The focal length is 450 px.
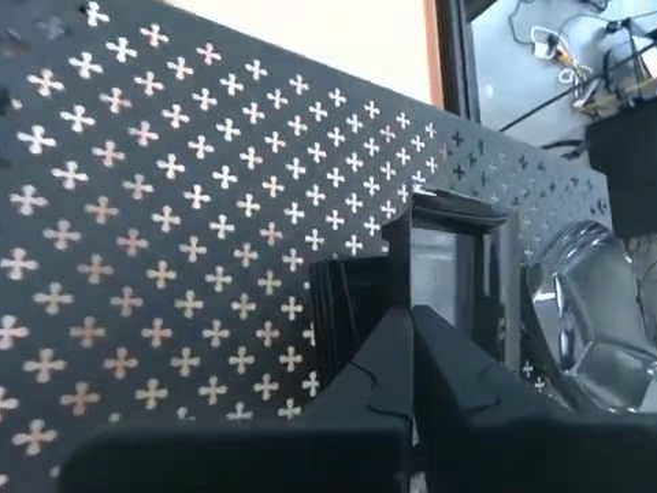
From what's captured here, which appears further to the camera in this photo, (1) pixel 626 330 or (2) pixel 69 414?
(1) pixel 626 330

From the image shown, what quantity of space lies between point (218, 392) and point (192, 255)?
39mm

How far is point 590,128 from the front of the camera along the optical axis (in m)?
2.099

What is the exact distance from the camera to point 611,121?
201.9 cm

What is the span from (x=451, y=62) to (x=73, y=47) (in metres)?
0.356

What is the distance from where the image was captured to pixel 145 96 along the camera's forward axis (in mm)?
131

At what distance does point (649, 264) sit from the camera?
2.181 meters

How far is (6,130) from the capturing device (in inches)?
4.47

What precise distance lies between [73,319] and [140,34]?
0.082 m

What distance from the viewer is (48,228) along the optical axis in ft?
0.375

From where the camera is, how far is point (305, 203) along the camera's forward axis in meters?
0.151

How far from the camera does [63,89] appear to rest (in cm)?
12.1

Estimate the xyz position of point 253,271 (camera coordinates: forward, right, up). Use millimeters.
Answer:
(138, -22, -8)

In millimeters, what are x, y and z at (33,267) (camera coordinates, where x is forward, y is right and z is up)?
(111, -70, -5)

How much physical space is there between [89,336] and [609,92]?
8.855 feet

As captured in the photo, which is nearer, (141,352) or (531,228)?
(141,352)
